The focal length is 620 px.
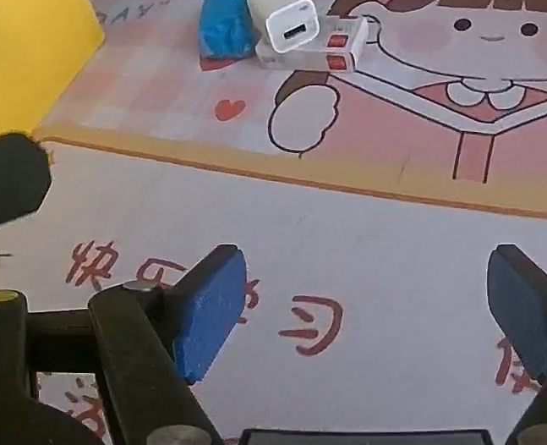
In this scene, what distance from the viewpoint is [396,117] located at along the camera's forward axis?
29.3cm

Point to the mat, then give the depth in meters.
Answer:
(438, 222), 0.253 meters

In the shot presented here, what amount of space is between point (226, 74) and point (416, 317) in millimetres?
182

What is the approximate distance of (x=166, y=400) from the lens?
0.229 ft

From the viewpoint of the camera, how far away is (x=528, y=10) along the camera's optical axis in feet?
1.023

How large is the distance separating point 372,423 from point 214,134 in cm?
16.9

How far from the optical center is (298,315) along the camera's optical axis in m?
0.247

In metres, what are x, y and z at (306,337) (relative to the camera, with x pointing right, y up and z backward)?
(0.012, -0.044, -0.241)

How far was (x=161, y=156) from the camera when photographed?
320 millimetres

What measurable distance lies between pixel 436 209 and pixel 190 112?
0.146 meters

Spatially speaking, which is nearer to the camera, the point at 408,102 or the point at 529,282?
the point at 529,282

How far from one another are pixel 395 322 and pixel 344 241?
0.044m

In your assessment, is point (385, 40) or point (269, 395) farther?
point (385, 40)

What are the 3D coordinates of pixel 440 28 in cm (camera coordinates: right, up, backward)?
(8.9, 10.4, -32.1)

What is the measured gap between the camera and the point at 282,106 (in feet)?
1.045

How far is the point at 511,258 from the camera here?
115mm

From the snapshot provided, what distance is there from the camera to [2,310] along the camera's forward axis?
86 millimetres
